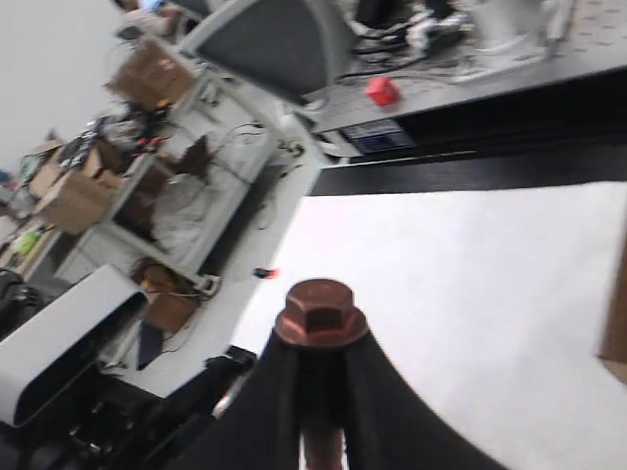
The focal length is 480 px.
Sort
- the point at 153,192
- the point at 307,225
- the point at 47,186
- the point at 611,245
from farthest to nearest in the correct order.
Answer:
the point at 153,192, the point at 47,186, the point at 307,225, the point at 611,245

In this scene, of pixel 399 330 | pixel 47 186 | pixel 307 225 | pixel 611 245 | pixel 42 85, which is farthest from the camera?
pixel 42 85

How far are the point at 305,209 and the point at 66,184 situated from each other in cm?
175.5

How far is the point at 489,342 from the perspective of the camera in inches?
16.84

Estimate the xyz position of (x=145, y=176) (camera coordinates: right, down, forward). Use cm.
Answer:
(-86.1, -29.9, 249.1)

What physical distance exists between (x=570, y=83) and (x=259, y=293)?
0.449 m

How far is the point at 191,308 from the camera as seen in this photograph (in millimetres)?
2320

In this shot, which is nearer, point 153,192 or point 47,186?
point 47,186

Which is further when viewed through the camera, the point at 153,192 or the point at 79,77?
the point at 79,77

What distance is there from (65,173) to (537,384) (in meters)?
2.214

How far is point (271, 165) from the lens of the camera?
255.1cm

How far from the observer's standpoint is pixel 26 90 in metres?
2.890

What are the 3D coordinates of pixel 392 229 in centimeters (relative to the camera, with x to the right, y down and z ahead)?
(9.3, -0.7, 56.5)

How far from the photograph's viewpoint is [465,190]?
0.520 meters

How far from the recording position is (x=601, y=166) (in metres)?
0.432

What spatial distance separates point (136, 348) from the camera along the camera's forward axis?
7.771ft

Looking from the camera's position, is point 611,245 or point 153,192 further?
point 153,192

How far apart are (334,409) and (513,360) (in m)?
0.351

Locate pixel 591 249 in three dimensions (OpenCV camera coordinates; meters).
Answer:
(0.230, 0.012, 0.405)

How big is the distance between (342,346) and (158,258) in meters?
2.394

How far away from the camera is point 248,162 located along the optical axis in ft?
8.181

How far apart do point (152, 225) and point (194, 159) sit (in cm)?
42.5

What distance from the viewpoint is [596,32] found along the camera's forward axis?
0.445m
